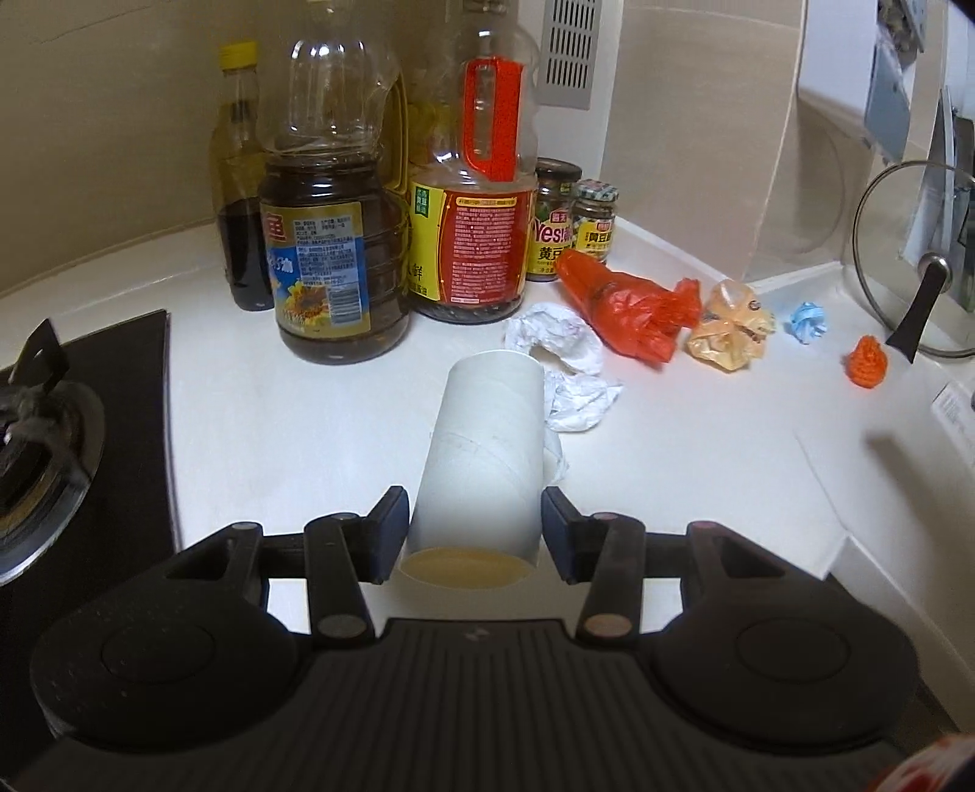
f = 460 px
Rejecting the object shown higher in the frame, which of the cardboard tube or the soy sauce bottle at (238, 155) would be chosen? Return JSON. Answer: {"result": "the cardboard tube"}
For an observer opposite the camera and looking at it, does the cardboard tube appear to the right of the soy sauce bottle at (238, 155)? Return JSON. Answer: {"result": "no"}
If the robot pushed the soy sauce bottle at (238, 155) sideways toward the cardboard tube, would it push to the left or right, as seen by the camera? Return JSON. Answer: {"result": "right"}
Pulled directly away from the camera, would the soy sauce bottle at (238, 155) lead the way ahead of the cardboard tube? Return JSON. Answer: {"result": "yes"}
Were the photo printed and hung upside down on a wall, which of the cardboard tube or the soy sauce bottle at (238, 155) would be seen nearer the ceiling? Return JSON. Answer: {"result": "the cardboard tube"}
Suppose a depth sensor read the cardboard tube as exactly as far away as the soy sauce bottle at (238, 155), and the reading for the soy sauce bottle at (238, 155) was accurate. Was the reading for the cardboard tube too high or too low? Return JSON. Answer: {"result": "too high"}
